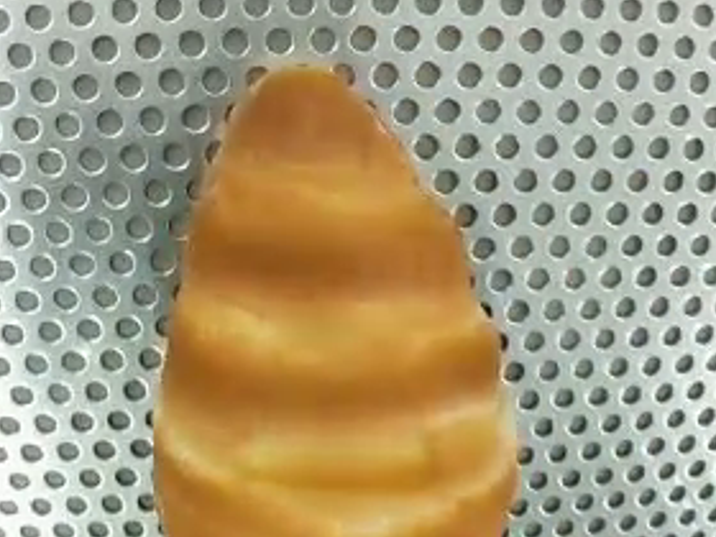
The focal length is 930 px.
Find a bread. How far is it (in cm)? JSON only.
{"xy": [331, 425], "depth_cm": 15.0}
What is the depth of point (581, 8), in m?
0.170
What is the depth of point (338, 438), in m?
0.151
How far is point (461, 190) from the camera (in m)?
0.181
